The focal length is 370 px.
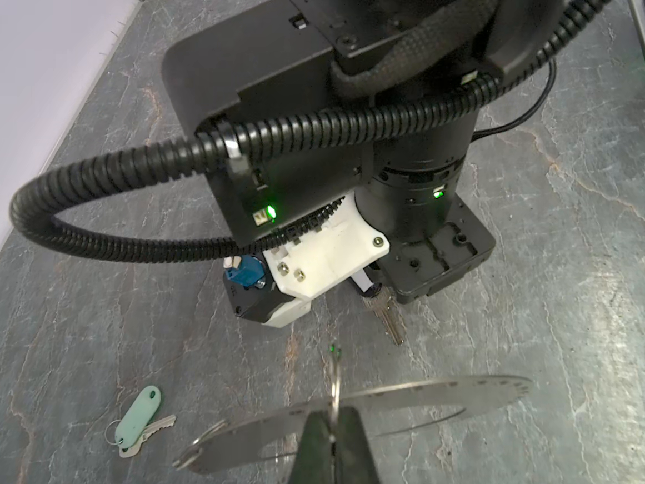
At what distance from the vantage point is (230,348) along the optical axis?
0.339 metres

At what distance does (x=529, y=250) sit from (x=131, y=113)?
524 mm

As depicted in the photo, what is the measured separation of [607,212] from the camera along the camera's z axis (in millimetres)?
301

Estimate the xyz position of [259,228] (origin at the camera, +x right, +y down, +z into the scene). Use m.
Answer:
(-0.020, -0.004, 0.120)

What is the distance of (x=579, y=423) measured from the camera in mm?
252

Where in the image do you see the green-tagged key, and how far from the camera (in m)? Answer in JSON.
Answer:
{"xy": [138, 424], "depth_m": 0.330}

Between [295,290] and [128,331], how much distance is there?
261 mm

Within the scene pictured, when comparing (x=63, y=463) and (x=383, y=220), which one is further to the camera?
(x=63, y=463)

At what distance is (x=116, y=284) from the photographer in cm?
40.3

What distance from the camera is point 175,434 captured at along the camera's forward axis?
321 mm

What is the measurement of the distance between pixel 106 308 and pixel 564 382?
16.27 inches

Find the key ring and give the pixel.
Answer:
(467,389)

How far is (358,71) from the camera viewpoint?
0.323ft

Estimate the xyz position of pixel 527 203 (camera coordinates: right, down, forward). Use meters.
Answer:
(0.177, -0.032, 0.321)

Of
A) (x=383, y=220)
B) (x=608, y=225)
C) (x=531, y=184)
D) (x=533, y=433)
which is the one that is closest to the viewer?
(x=383, y=220)

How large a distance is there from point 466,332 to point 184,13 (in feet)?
2.077

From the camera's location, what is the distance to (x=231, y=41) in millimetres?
104

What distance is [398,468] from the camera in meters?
0.269

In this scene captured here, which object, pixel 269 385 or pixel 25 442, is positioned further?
pixel 25 442
